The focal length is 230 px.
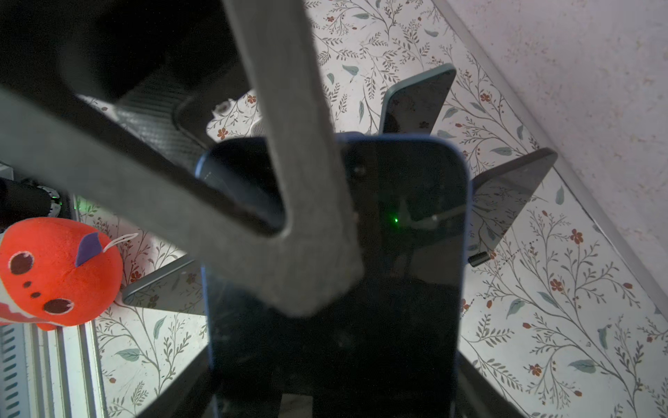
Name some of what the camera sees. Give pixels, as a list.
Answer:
- blue phone (397, 289)

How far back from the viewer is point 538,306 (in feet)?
1.02

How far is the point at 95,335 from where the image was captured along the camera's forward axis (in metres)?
0.32

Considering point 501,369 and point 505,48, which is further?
point 505,48

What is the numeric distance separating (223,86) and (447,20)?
530 millimetres

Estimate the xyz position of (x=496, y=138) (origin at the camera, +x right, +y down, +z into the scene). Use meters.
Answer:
(0.265, -0.096, 0.375)

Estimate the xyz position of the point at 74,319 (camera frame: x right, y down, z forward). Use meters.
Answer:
(-0.308, 0.131, 0.279)

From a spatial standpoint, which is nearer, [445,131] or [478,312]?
[478,312]

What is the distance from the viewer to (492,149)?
37.1cm

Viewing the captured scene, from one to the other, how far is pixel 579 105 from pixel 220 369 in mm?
518

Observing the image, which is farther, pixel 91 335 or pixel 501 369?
pixel 91 335

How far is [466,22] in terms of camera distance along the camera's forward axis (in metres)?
0.45

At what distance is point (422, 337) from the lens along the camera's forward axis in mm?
65

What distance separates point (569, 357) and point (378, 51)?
50.8cm

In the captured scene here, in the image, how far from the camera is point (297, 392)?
0.222ft

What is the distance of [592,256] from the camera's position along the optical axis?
32.5cm

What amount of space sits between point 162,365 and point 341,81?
18.87 inches

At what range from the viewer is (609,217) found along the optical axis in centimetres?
35.4
